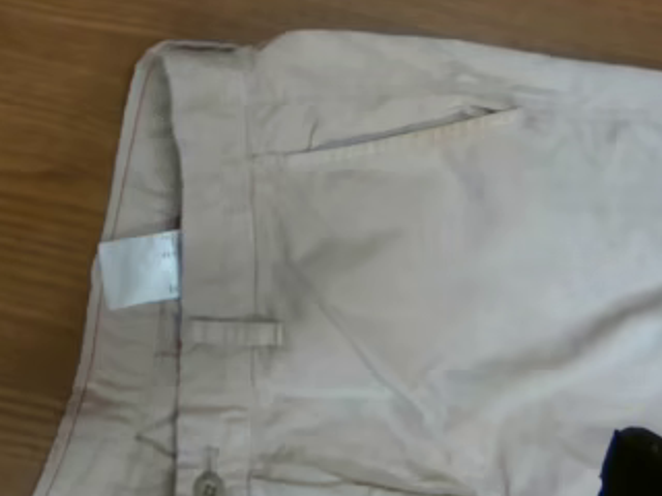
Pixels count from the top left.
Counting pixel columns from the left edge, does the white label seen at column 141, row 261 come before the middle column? Yes.
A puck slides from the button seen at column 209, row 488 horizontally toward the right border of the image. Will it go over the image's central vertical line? Yes.
